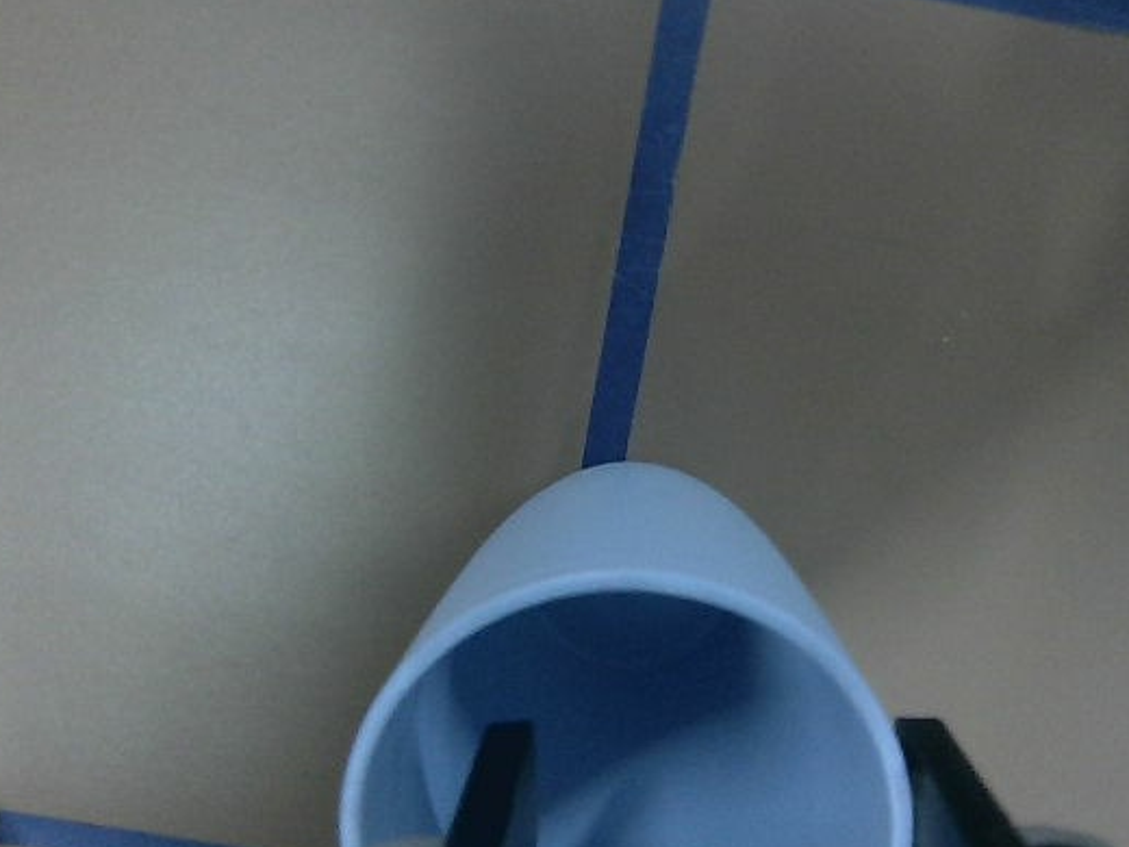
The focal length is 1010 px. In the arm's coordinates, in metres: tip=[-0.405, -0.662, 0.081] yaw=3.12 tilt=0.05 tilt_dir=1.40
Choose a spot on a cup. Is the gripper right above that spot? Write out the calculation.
Cup: at (721, 778)
Where the gripper would land: (690, 604)
Error right in the picture ≈ 0.003 m
Error up in the picture ≈ -0.020 m
Picture right, in the arm's axes = (cos(yaw), sin(yaw)) = (cos(3.12), sin(3.12)) = (-1.000, 0.022)
Picture up, in the arm's axes = (-sin(yaw), cos(yaw)) = (-0.022, -1.000)
Move = error right × picture right + error up × picture up = 0.003 × (-1.000, 0.022) + (-0.020) × (-0.022, -1.000) = (-0.003, 0.020) m
Target = tip + move = (-0.405, -0.662) + (-0.003, 0.020) = (-0.408, -0.642) m
Length of the move = √((-0.003)² + 0.020²) = 0.02022 m
Lined up (within 0.02 m)? 0.02022 ≥ 0.02, so no
